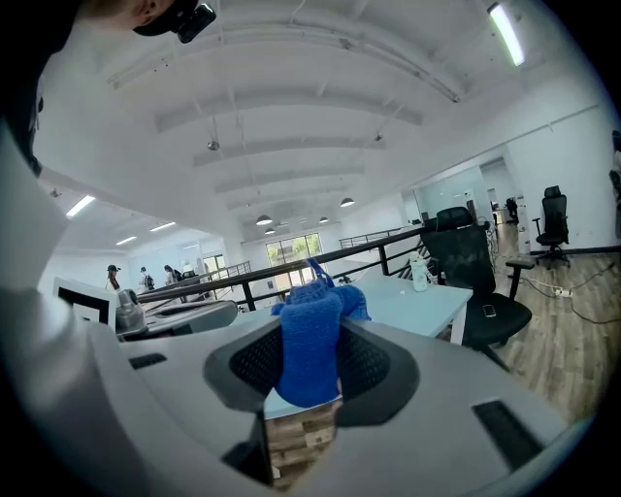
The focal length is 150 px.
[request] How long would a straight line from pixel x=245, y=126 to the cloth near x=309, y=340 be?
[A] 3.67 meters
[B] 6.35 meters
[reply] [A]
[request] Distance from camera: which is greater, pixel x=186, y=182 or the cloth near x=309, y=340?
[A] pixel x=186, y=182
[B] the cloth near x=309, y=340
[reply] [A]
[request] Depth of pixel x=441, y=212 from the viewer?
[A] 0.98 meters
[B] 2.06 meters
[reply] [A]
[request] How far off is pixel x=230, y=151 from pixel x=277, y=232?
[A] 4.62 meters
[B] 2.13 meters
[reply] [A]
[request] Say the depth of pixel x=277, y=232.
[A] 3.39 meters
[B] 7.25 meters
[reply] [B]
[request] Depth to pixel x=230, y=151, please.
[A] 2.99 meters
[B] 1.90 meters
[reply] [A]
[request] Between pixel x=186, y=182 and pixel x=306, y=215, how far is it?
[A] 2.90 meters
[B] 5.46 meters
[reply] [B]
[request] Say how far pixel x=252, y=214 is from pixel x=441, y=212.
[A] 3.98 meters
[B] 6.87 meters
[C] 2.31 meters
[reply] [B]
